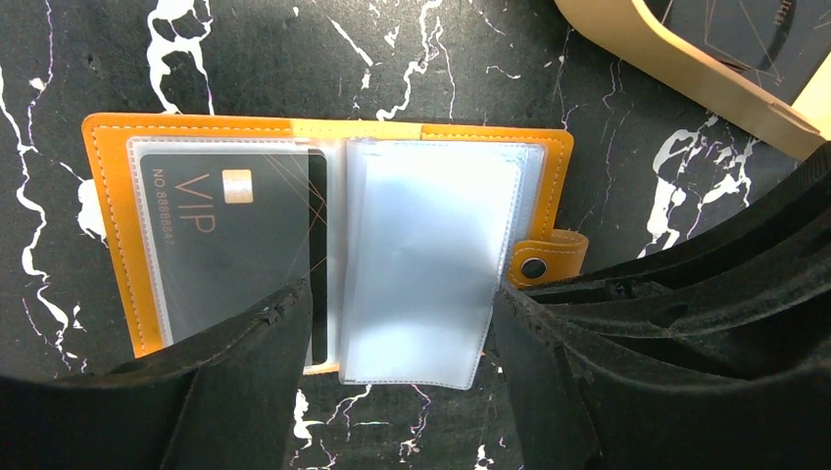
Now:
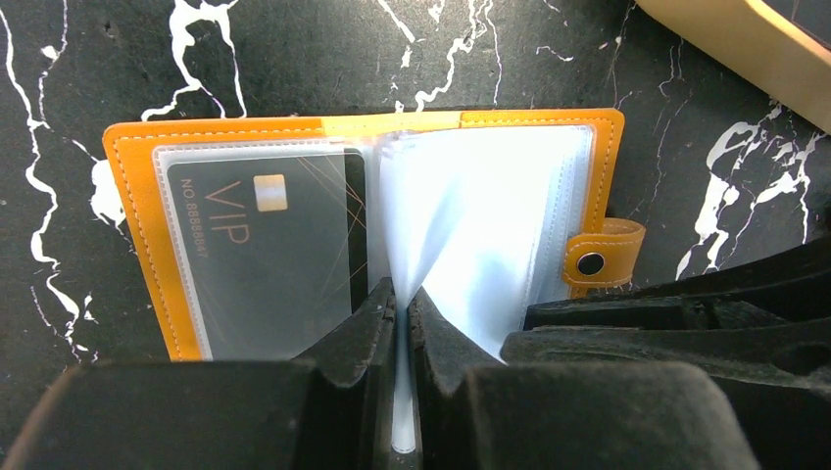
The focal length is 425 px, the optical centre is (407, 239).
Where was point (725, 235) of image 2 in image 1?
[676, 234]
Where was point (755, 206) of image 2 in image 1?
[701, 206]
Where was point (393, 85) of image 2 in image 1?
[355, 105]
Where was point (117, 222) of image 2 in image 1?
[102, 236]
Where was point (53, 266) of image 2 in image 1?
[43, 279]
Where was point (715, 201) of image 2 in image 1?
[664, 202]
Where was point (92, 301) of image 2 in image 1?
[80, 310]
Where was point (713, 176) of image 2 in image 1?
[660, 180]
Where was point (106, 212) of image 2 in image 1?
[92, 228]
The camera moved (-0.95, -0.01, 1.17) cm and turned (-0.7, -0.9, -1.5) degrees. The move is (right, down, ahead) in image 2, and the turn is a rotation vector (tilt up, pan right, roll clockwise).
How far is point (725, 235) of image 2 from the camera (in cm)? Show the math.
Match in image 1: (676, 234)
Lens distortion: small
With the camera's turn undone = (676, 234) rotated by (0.7, 0.9, 1.5) degrees = (686, 236)
Shift in x = 686 - 725 = -39 px
Pixels from centre = 686 - 407 = 279 px
Depth = (focal length * move right - pixels from centre * move ahead) / shift = (425 * (-0.95) - 279 * 1.17) / (-39) = (-403.75 - 326.43) / (-39) = -730.18 / (-39) = 18.7 cm
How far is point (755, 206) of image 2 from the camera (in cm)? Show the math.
Match in image 1: (701, 206)
Lens distortion: small
With the camera's turn undone = (701, 206) rotated by (0.7, 0.9, 1.5) degrees = (712, 208)
Shift in x = 712 - 755 = -43 px
Pixels from centre = 712 - 407 = 305 px
Depth = (focal length * move right - pixels from centre * move ahead) / shift = (425 * (-0.95) - 305 * 1.17) / (-43) = (-403.75 - 356.85) / (-43) = -760.6 / (-43) = 17.7 cm
